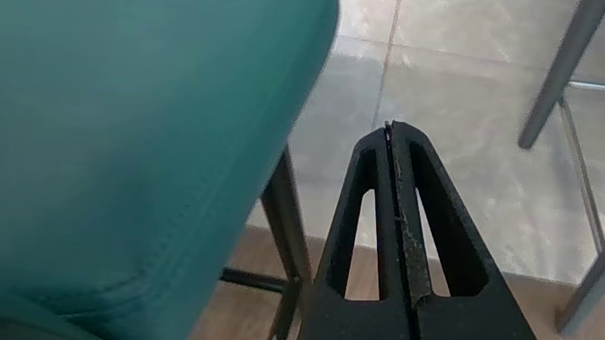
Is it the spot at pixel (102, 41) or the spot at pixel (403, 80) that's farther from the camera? spot at pixel (403, 80)
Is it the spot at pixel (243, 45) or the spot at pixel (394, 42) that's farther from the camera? spot at pixel (394, 42)
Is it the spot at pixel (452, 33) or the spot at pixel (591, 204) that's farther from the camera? spot at pixel (452, 33)
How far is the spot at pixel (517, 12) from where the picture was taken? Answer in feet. 4.9
